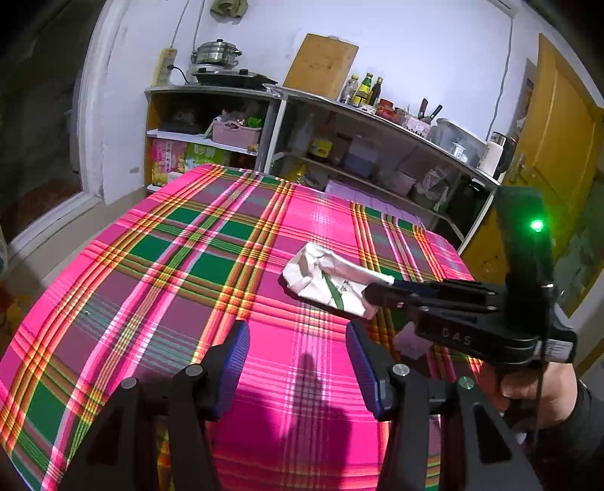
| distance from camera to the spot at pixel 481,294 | 6.0 in |
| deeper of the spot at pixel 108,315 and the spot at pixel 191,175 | the spot at pixel 191,175 |
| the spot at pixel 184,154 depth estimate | 39.1 in |
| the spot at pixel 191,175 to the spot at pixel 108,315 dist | 12.2 in |
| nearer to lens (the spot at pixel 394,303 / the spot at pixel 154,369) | the spot at pixel 154,369 |
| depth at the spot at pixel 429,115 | 38.0 in |
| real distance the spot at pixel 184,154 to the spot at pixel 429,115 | 53.7 in |
